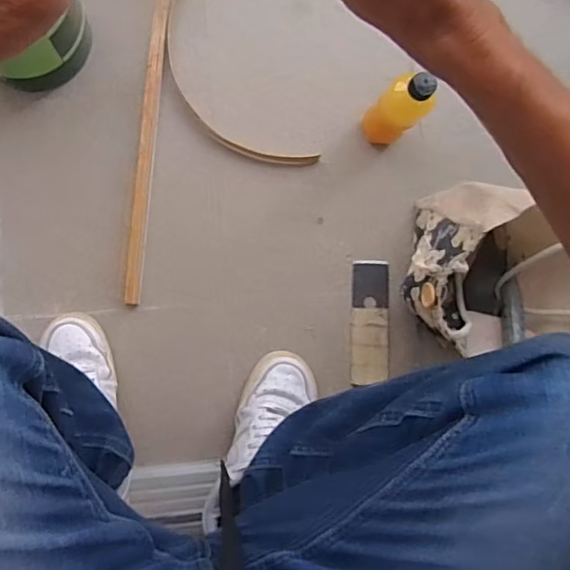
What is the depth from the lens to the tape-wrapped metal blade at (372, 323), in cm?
74.6
